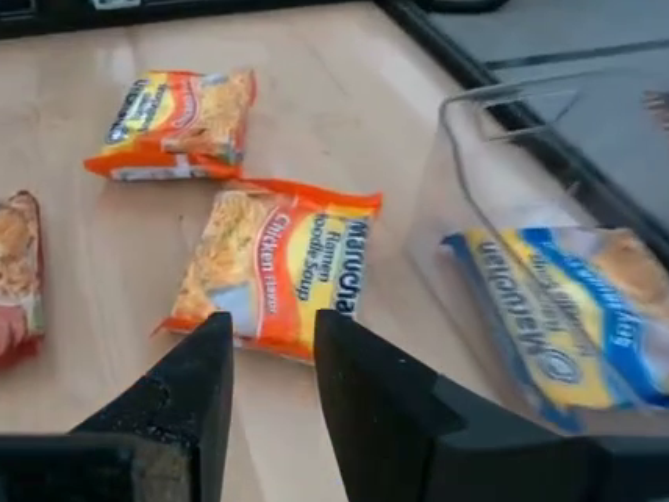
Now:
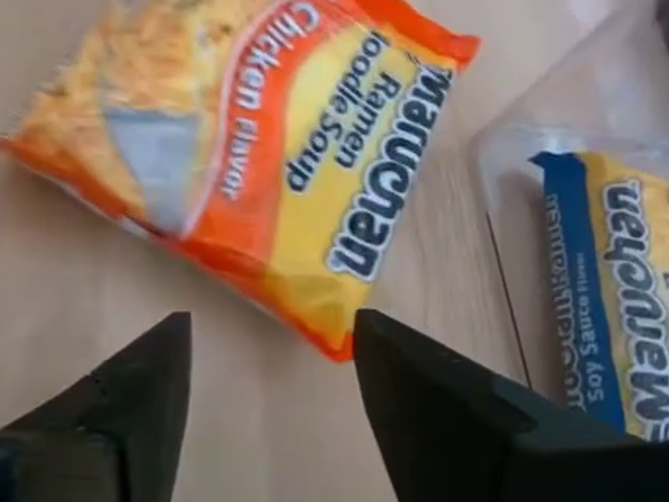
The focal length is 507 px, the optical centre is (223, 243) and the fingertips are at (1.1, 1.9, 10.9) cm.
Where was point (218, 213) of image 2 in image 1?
[270, 321]
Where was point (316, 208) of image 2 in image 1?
[316, 305]
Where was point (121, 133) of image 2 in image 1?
[216, 300]
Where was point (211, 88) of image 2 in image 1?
[249, 267]
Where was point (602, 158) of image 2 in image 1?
[471, 230]
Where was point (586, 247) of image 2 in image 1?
[480, 278]
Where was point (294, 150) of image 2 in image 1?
[297, 282]
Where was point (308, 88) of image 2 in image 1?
[294, 252]
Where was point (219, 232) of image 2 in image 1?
[273, 329]
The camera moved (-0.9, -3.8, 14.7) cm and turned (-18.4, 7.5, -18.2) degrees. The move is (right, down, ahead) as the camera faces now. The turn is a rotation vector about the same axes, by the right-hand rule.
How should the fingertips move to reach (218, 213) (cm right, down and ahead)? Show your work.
In image 1: (270, 321)
Lens distortion: small
Without the rotation = (270, 321) rotated by (18.4, -7.5, 18.2) degrees = (203, 160)
Disparity in y = 160 - 213 = -53 px
Pixels from centre = 160 - 243 = -83 px
Depth = (focal length * move down - pixels from centre * move ahead) / disparity = (507 * (-3.8) - (-83) * 14.7) / (-53) = (-1926.6 - (-1220.1)) / (-53) = -706.5 / (-53) = 13.3 cm
Right of the camera = (x - centre x) * depth / focal length = (218 - 223) * 13.3 / 507 = -0.1 cm
Down from the camera = (y - centre y) * depth / focal length = (213 - 243) * 13.3 / 507 = -0.8 cm
From the fingertips = (right, down, depth) - fingertips = (-0.1, -0.8, 13.3) - (1.1, 1.9, 10.9) = (-1.2, -2.7, 2.4) cm
Would closing now pinch that exact spot? no
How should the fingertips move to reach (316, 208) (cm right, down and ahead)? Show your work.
In image 1: (316, 305)
Lens distortion: small
Without the rotation = (316, 305) rotated by (18.4, -7.5, 18.2) degrees = (252, 159)
Disparity in x = 252 - 316 = -64 px
Pixels from centre = 252 - 223 = 29 px
Depth = (focal length * move right - pixels from centre * move ahead) / disparity = (507 * (-0.9) - 29 * 14.7) / (-64) = (-456.3 - 426.3) / (-64) = -882.6 / (-64) = 13.8 cm
Right of the camera = (x - centre x) * depth / focal length = (316 - 223) * 13.8 / 507 = 2.5 cm
Down from the camera = (y - centre y) * depth / focal length = (208 - 243) * 13.8 / 507 = -1.0 cm
From the fingertips = (right, down, depth) - fingertips = (2.5, -1.0, 13.8) - (1.1, 1.9, 10.9) = (1.4, -2.9, 2.9) cm
Would closing now pinch that exact spot? no
